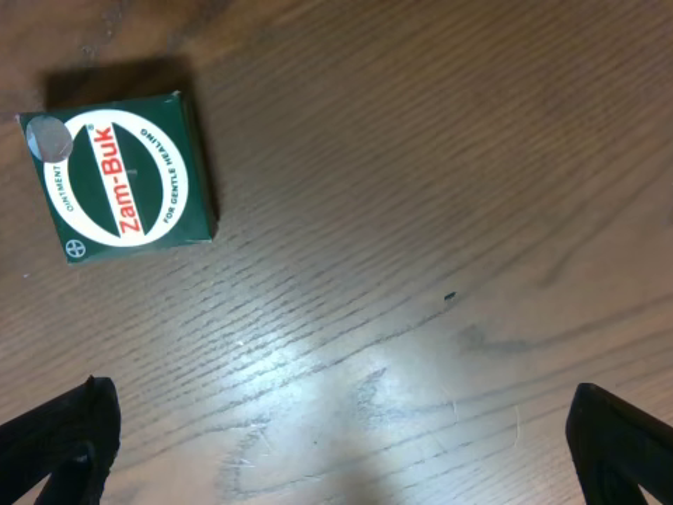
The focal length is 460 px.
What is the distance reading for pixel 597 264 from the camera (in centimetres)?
25.2

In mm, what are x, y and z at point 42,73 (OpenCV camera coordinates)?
(-124, -75, 191)

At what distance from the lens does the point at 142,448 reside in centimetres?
26.0

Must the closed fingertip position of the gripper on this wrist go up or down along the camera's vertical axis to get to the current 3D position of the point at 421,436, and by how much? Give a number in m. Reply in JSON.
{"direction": "down", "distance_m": 0.079}

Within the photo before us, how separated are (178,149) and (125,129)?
2.1 cm

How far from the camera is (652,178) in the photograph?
23.8 cm

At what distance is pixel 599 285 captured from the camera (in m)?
0.257

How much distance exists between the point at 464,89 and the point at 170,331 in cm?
19.0

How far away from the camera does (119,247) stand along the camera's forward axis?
192 mm

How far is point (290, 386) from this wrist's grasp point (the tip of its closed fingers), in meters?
0.169

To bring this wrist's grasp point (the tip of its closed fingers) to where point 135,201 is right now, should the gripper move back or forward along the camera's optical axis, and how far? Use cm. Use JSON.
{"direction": "forward", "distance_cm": 9.1}

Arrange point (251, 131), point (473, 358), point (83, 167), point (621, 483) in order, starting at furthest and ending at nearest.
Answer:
point (473, 358)
point (251, 131)
point (83, 167)
point (621, 483)

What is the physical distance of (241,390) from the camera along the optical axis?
0.254 meters

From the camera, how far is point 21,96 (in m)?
0.193

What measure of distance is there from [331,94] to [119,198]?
0.101m

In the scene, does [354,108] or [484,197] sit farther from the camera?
[484,197]

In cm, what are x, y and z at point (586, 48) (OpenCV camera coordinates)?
(11.8, -9.7, 21.1)

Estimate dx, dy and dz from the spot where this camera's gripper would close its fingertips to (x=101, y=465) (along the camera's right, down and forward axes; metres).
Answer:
(-0.047, 0.007, -0.006)

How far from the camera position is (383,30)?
0.199m

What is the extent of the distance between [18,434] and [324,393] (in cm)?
20.3

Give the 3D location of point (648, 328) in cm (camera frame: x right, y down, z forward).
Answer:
(19.0, 4.6, 27.2)

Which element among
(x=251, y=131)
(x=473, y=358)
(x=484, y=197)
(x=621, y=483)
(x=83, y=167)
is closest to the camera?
(x=621, y=483)

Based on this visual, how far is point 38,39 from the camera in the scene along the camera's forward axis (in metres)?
0.187

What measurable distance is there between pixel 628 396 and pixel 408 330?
0.161m

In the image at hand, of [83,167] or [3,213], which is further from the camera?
[3,213]

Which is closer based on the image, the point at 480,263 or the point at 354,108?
the point at 354,108

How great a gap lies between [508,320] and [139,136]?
0.689 feet
